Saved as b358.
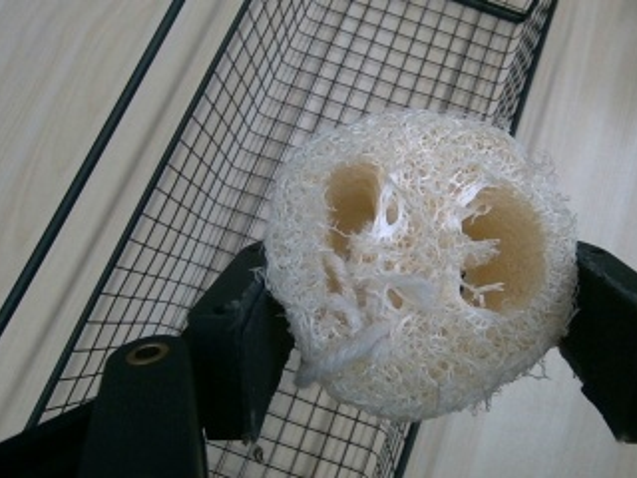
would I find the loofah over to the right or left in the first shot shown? right
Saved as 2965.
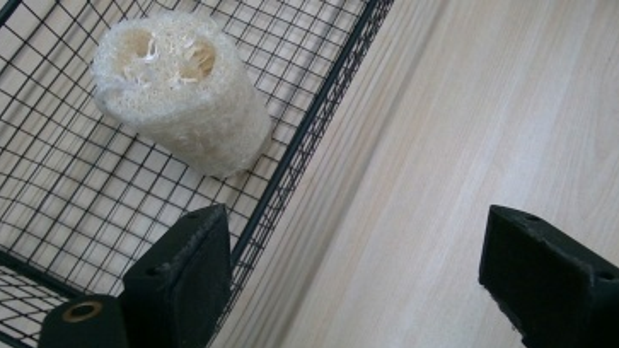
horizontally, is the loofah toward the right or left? left
